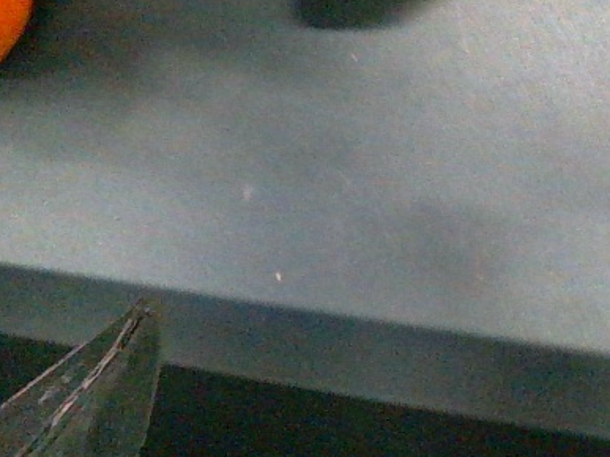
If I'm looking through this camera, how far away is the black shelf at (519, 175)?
roughly 19.0 centimeters
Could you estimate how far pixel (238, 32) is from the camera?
roughly 20.9 centimeters
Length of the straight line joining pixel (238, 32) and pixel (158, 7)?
roughly 3.1 centimeters
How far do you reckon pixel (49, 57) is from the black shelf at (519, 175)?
roughly 16.9 centimeters
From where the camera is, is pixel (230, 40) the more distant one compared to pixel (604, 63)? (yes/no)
yes
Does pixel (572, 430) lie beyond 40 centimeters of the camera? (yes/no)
no
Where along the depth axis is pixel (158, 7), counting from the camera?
roughly 21.6 centimeters
